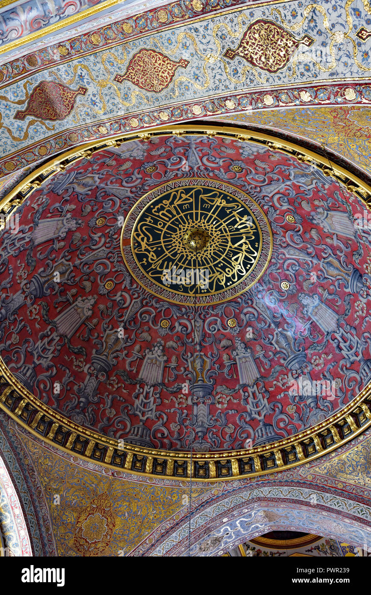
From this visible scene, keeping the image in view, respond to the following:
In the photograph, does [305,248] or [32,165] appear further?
[305,248]

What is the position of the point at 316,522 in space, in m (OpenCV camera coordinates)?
(2.00, 3.41, 8.62)

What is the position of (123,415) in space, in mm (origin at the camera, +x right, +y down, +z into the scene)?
(-1053, 1979, 9555)

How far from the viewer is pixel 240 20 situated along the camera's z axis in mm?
4434

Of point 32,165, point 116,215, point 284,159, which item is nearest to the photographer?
point 32,165

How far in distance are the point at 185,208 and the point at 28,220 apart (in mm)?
2436

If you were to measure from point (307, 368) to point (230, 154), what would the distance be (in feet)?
12.5

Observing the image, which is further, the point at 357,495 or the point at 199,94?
the point at 357,495

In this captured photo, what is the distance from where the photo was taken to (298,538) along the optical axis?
12969 mm

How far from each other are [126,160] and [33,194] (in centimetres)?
139

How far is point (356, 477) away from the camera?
328 inches

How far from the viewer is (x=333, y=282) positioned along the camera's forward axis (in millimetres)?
8922

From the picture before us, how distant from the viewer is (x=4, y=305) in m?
8.38

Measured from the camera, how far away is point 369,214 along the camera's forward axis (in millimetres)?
7188

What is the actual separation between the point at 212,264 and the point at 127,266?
1.42 m

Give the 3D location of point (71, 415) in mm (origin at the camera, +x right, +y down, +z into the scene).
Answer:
(-1816, 1881, 9047)

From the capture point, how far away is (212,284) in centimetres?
962

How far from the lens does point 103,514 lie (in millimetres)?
8812

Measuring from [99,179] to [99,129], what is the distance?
9.13 feet

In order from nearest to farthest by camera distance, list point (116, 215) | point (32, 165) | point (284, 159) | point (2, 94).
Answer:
1. point (2, 94)
2. point (32, 165)
3. point (284, 159)
4. point (116, 215)

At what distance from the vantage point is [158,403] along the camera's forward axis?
9.75 m

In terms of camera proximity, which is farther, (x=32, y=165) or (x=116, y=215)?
(x=116, y=215)

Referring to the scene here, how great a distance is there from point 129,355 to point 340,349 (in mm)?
3510
